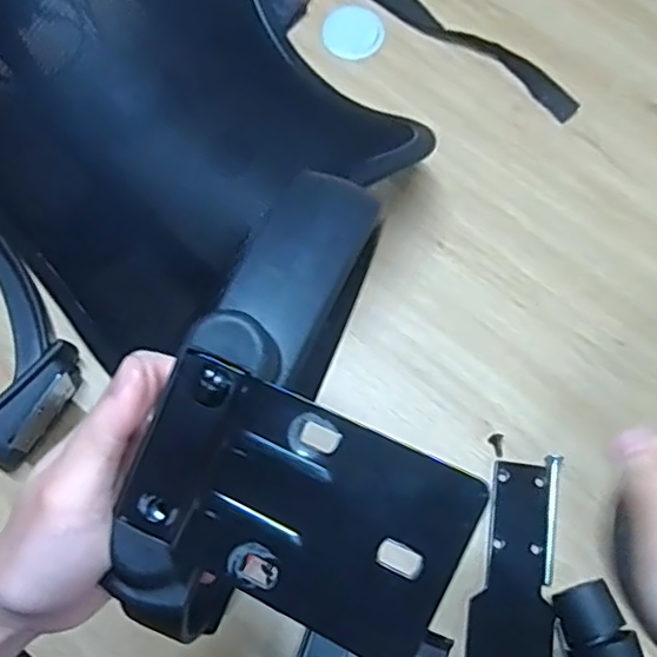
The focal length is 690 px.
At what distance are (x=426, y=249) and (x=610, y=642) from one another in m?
0.41

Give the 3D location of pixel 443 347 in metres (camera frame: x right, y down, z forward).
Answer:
(0.112, 0.024, 0.694)

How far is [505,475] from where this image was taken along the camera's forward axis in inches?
25.66

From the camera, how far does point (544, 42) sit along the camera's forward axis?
84.7cm

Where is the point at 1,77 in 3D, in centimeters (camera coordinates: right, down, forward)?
(-33.4, -24.8, 74.4)

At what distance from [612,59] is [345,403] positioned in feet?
1.62

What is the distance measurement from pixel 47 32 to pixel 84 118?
0.12 m

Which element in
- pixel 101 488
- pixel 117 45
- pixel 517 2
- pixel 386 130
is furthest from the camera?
pixel 517 2

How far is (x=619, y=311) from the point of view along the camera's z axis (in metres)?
0.73

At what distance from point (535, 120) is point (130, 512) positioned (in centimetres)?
68.6

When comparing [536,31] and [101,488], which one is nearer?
[101,488]

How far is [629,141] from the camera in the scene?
808mm

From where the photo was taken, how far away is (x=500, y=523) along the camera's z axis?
0.64 meters

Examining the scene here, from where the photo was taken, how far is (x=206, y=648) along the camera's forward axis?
576mm

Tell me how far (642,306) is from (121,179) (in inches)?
21.00

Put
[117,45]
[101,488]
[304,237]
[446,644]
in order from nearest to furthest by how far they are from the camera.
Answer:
1. [101,488]
2. [304,237]
3. [446,644]
4. [117,45]

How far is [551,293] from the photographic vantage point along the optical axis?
734mm

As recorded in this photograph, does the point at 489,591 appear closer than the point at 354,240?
No

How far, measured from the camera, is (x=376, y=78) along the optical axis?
812 millimetres

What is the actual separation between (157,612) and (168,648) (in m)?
0.27

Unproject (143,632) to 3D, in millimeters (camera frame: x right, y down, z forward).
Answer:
(-165, 271, 572)

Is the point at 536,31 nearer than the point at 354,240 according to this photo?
No

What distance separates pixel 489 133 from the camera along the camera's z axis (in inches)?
31.12
